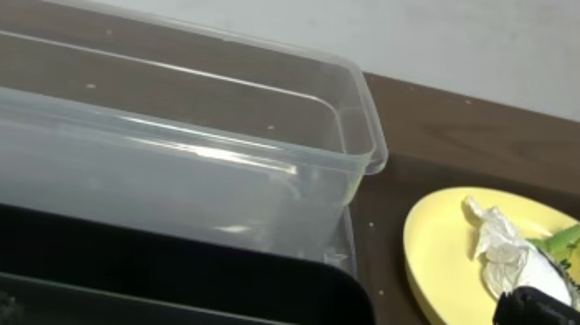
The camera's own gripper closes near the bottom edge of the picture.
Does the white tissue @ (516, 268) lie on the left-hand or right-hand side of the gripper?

right

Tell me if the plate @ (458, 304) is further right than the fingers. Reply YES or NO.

YES

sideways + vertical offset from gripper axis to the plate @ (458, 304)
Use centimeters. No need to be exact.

12 right and 17 down

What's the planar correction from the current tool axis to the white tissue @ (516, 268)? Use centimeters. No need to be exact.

16 right and 15 down

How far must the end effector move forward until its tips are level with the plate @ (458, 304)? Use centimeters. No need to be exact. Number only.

18

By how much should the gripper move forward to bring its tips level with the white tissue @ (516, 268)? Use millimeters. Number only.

189

